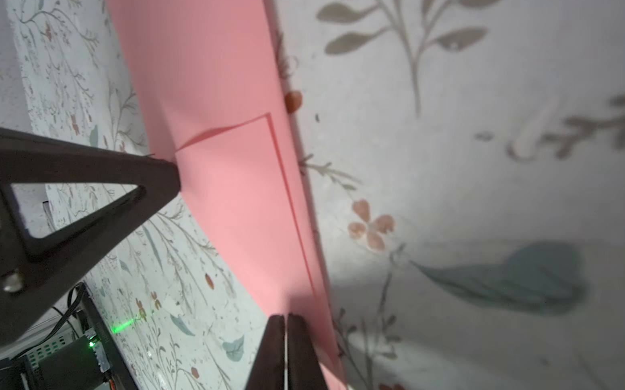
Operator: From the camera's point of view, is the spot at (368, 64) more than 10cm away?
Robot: no
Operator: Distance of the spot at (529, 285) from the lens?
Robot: around 5.6cm
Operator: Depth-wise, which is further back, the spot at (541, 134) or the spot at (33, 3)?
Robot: the spot at (33, 3)
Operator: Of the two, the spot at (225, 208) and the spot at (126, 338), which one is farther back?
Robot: the spot at (126, 338)
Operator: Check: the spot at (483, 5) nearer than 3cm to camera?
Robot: no
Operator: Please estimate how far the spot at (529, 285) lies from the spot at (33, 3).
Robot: around 37.6cm
